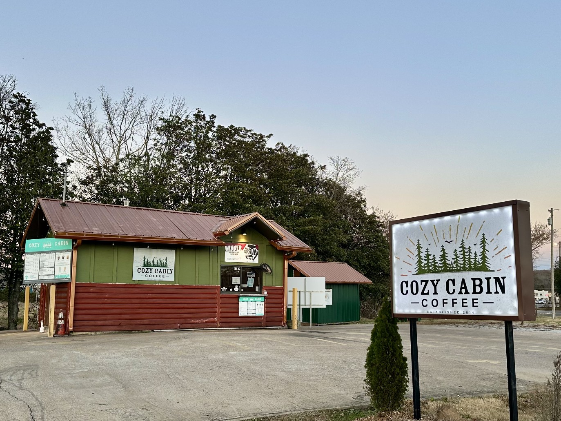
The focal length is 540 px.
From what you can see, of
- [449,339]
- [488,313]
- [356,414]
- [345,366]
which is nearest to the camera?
[488,313]

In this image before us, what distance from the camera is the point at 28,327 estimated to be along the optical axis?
23.1 metres

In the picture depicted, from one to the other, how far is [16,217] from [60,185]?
9.72 feet

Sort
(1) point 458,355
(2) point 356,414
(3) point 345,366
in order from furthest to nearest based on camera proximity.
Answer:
(1) point 458,355 → (3) point 345,366 → (2) point 356,414

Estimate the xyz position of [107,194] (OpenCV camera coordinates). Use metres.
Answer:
(-9.85, -0.89, 30.61)

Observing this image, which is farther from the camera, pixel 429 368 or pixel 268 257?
pixel 268 257

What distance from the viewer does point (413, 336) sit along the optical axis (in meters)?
6.53

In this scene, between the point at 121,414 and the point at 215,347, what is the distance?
221 inches

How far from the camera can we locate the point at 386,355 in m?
6.53

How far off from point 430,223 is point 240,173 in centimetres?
3009

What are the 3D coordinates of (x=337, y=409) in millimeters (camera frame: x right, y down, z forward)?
(752, 2650, 7079)

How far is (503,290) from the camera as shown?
552cm

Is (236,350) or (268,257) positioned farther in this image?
(268,257)

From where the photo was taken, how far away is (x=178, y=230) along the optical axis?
18197 mm

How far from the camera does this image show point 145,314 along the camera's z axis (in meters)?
16.8

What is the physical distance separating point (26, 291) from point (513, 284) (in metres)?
16.7

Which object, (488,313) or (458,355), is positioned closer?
(488,313)

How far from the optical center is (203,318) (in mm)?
17898

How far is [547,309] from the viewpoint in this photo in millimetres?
61419

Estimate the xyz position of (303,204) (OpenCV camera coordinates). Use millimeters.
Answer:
(1627, -382, 37928)

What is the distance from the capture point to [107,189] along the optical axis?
1206 inches

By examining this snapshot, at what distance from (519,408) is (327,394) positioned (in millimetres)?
2684

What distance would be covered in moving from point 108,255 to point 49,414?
10.4 metres
